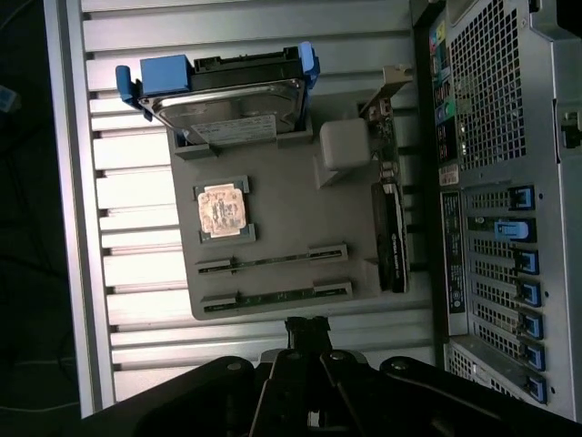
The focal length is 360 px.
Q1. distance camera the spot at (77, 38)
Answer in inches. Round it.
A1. Maybe 14 inches.

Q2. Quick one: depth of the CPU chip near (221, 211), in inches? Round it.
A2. Approximately 13 inches.

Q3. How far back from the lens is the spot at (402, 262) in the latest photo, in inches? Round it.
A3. That's 11 inches.

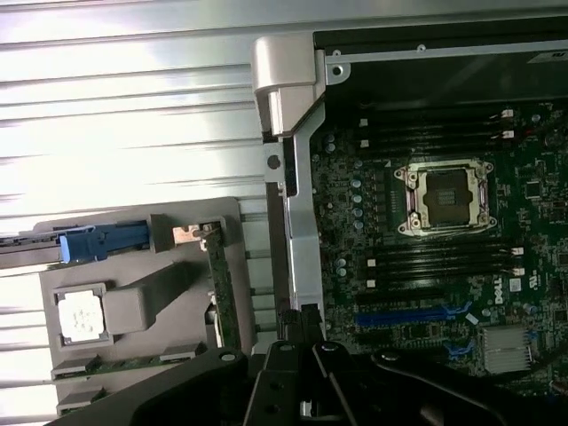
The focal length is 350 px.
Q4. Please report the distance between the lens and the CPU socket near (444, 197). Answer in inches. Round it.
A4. The CPU socket near (444, 197) sits about 14 inches away.

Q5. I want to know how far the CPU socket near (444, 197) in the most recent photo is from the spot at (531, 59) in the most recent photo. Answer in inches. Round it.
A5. Best guess: 6 inches.

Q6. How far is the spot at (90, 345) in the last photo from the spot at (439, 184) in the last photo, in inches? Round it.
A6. Looks like 15 inches.

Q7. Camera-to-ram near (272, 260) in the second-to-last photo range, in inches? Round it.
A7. Estimated at 14 inches.

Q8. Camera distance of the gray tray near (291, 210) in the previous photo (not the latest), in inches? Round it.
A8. 14 inches from the camera.

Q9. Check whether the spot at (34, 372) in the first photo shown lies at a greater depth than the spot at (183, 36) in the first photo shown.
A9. Yes

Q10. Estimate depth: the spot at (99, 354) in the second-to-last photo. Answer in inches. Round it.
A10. About 14 inches.

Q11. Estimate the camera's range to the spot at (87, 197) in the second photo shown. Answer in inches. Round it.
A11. About 15 inches from the camera.

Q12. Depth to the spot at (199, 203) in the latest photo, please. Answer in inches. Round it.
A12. Roughly 14 inches from the viewpoint.

